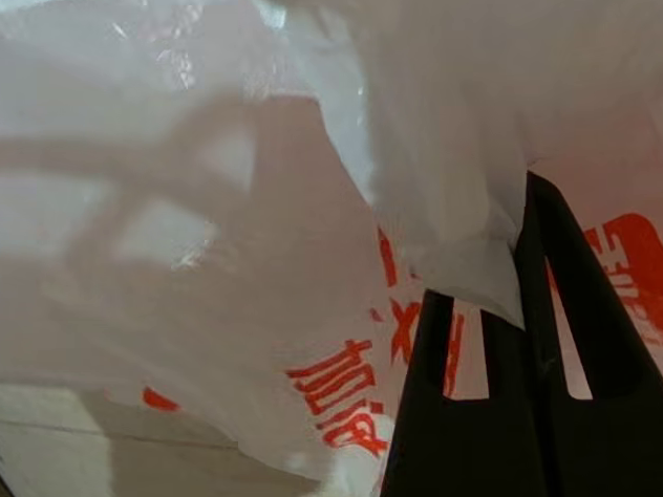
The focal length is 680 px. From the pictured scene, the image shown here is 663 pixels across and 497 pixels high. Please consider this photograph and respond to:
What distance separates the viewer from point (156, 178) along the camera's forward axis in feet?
0.70

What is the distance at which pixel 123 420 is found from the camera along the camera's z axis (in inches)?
13.63

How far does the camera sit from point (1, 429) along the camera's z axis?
14.90 inches

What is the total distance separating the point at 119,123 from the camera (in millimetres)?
211

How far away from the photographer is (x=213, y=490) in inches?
13.90

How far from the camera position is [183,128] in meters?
0.21

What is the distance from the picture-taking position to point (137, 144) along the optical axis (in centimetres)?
21.2
